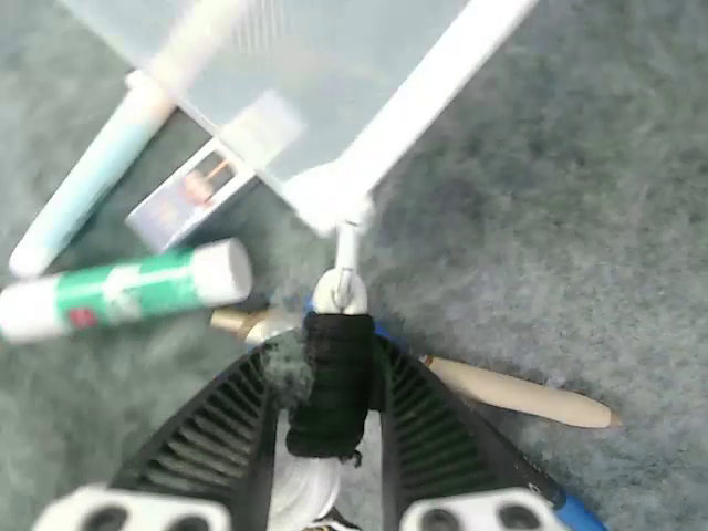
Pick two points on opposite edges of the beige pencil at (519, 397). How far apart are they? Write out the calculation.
True size ≈ 1.1 cm
Opposite edges: (516, 411), (525, 380)
Size in pixels = √((525 − 516)² + (411 − 380)²) = 32 px
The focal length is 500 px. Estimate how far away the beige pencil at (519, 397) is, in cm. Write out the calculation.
Distance = focal length × true size / size in pixels = 500 × 1.1 / 32 = 17.2 cm
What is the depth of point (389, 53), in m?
0.15
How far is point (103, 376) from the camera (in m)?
0.19
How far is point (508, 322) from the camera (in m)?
0.17
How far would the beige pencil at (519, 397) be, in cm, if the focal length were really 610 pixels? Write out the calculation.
Distance = focal length × true size / size in pixels = 610 × 1.1 / 32 = 21.0 cm
